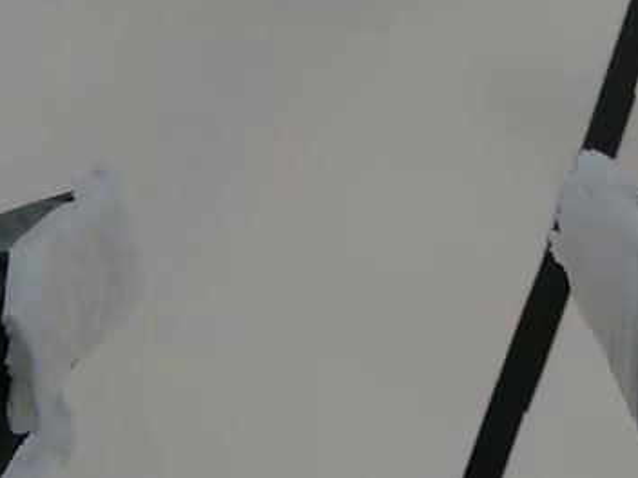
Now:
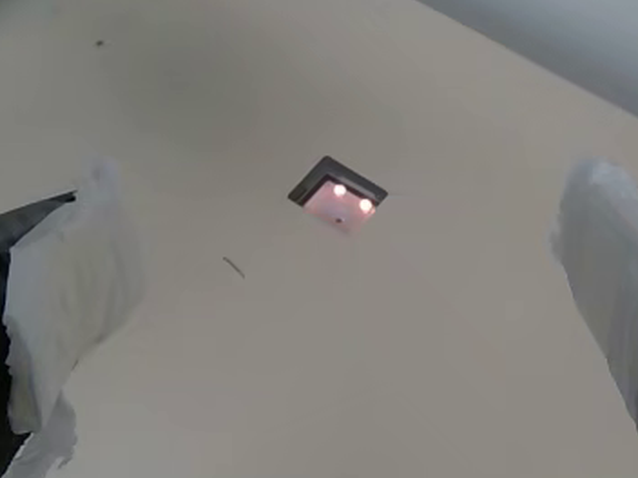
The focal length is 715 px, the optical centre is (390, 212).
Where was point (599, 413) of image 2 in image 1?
[262, 233]
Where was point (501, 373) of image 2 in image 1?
[125, 210]
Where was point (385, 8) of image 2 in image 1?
out of view
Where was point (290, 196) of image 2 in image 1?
out of view
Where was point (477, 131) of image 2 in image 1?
out of view
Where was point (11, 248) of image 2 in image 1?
on the gripper
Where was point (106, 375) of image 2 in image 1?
out of view
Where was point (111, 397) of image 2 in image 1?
out of view
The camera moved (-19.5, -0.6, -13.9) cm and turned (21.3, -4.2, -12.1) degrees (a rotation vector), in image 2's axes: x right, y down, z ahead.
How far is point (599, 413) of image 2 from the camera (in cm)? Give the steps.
Match in image 1: (262, 233)
Lens distortion: small
With the camera's turn undone = (262, 233) rotated by (-21.3, 4.2, 12.1) degrees = (277, 486)
Disparity in x = 277 − 599 = -322 px
Pixels from centre = 277 − 390 = -113 px
Depth = (focal length × move right − pixels from centre × move ahead) / disparity = (715 × (-19.5) − (-113) × (-13.9)) / (-322) = (-13942.5 − 1570.7) / (-322) = -15513.2 / (-322) = 48.2 cm
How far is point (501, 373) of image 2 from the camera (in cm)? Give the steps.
Match in image 1: (125, 210)
Lens distortion: small
With the camera's turn undone = (125, 210) rotated by (-21.3, 4.2, 12.1) degrees = (148, 429)
Disparity in x = 148 − 501 = -353 px
Pixels from centre = 148 − 390 = -242 px
Depth = (focal length × move right − pixels from centre × move ahead) / disparity = (715 × (-19.5) − (-242) × (-13.9)) / (-353) = (-13942.5 − 3363.8) / (-353) = -17306.3 / (-353) = 49.0 cm
